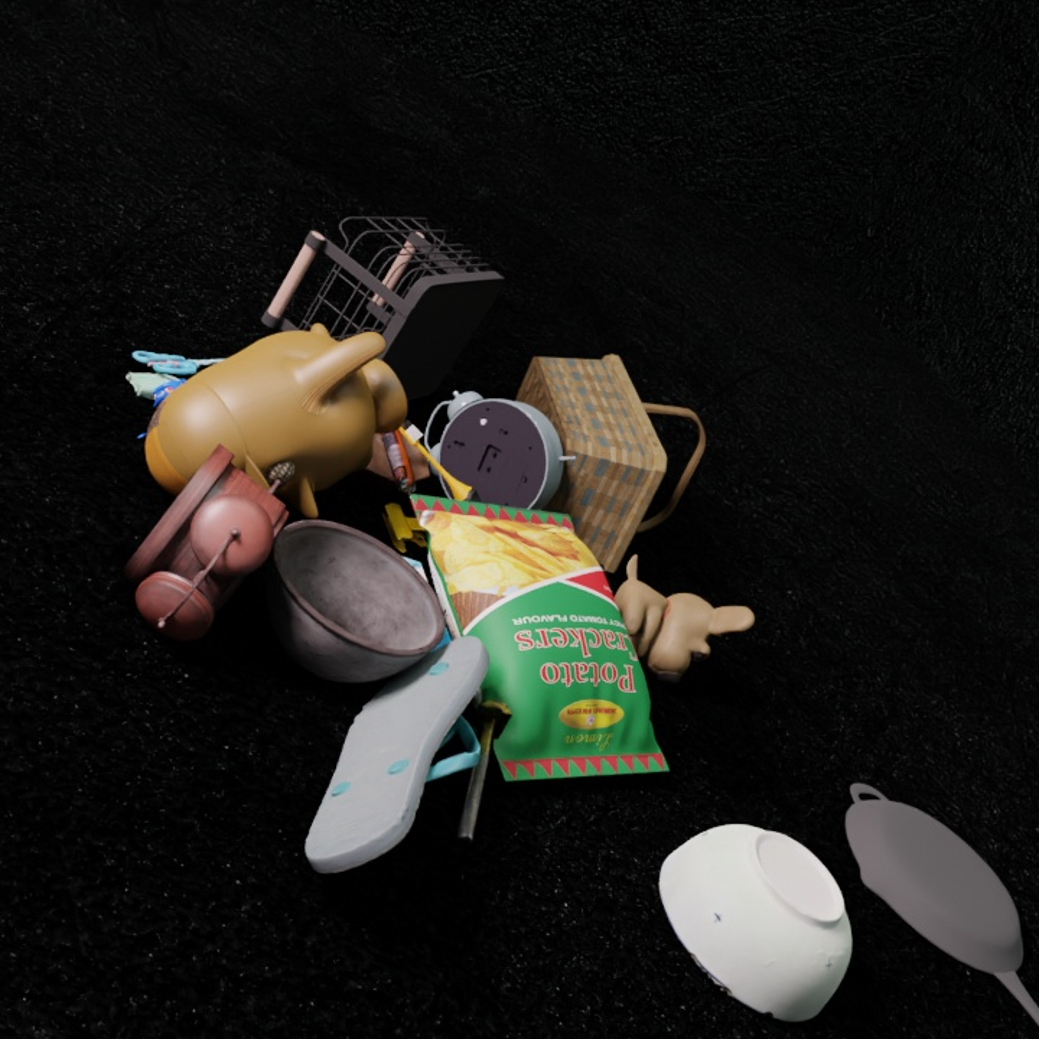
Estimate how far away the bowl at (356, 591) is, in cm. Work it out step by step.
Edge pixels: (269, 604), (439, 604)
Physical size across the line of sight: about 12.9 cm
Size in the image = 439 - 269 = 170 px
Focal length: about 1320 px
Distance = focal length * physical size / size in the image = 1320 * 12.9 / 170 = 100.2 cm
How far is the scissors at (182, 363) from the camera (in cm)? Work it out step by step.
Edge pixels: (131, 353), (218, 363)
Physical size across the line of sight: about 8.3 cm
Size in the image = sqrt((218 - 131)^2 + (363 - 353)^2) = 88 px
Distance = focal length * physical size / size in the image = 1320 * 8.3 / 88 = 124.5 cm
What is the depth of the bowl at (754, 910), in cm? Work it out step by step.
Edge pixels: (754, 826), (756, 1011)
Physical size across the line of sight: about 13.9 cm
Size in the image = sqrt((756 - 754)^2 + (1011 - 826)^2) = 185 px
Distance = focal length * physical size / size in the image = 1320 * 13.9 / 185 = 99.2 cm
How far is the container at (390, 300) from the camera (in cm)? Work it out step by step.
Edge pixels: (298, 249), (469, 343)
Physical size across the line of sight: about 20.8 cm
Size in the image = sqrt((469 - 298)^2 + (343 - 249)^2) = 195 px
Distance = focal length * physical size / size in the image = 1320 * 20.8 / 195 = 140.8 cm
